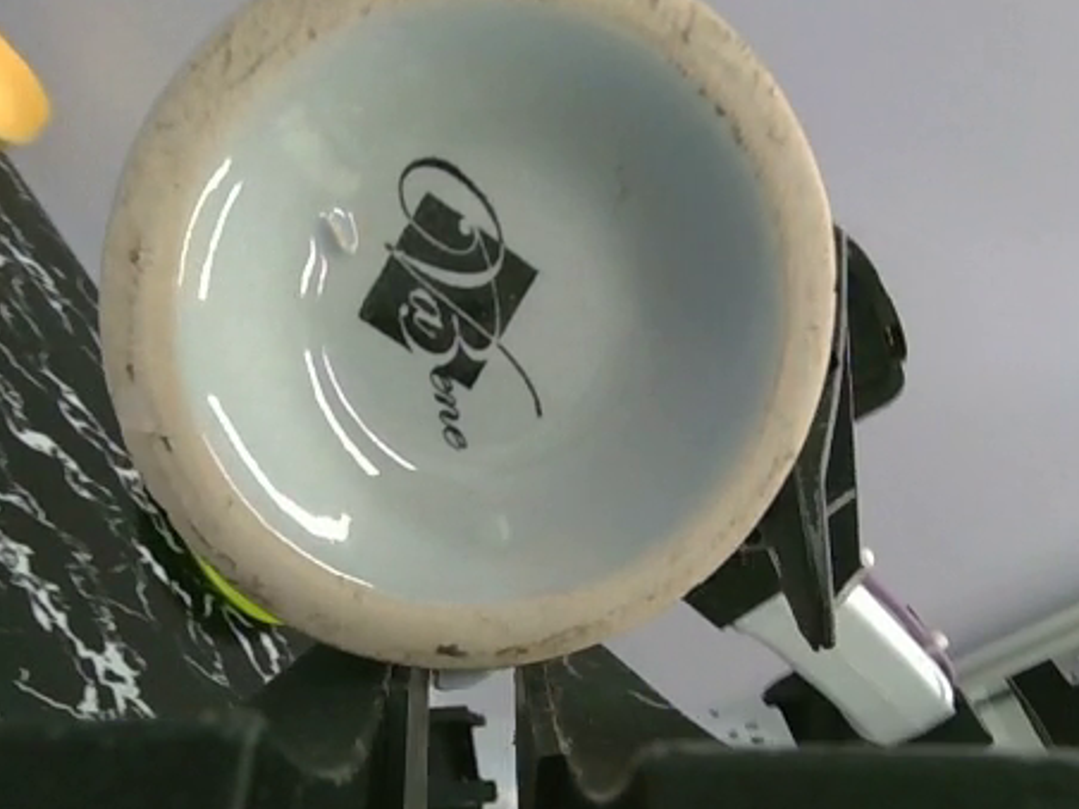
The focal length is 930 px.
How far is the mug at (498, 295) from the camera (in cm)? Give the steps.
Real size ≈ 6.2 cm
Edge pixels: (103, 295), (836, 295)
Apparent size = 836 - 103 = 733 px
Distance = focal length × real size / apparent size = 930 × 6.2 / 733 = 7.9 cm
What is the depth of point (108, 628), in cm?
55.3
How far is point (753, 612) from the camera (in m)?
0.411
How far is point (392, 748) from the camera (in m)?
0.077
